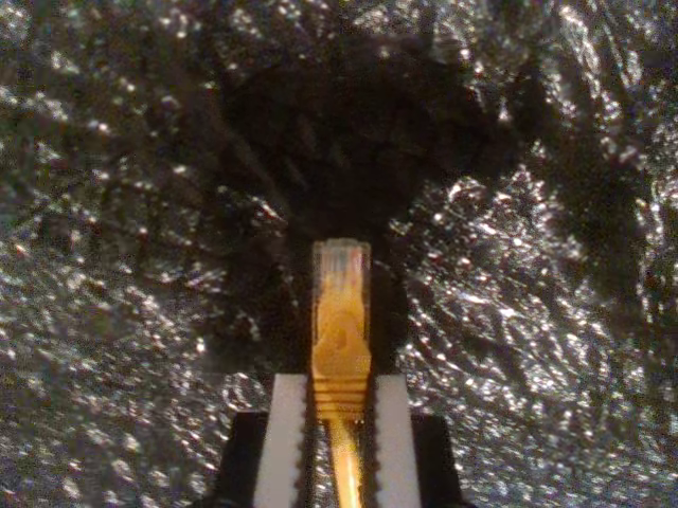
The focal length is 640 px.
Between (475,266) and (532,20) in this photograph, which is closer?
(532,20)

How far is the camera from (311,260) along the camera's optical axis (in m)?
0.132

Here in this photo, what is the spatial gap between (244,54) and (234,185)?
25 millimetres

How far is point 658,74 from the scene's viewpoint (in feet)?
0.400

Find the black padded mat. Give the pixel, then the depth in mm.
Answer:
(128,319), 134 mm

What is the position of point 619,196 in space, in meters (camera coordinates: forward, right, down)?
(0.133, 0.056, -0.011)

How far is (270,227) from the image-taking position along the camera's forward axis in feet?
0.420

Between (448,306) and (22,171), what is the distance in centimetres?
8.8

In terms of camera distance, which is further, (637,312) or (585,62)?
(637,312)

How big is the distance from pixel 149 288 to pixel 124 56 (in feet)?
0.150

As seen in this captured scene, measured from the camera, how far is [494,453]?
16.3 centimetres

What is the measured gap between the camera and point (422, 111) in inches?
4.72

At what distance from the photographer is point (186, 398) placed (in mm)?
145

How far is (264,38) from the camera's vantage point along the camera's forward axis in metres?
0.111

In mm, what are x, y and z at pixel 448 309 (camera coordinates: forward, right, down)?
(142, 22, 13)

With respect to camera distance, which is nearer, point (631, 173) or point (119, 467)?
point (631, 173)

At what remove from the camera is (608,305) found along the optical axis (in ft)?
0.477

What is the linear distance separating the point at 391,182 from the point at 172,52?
46 millimetres
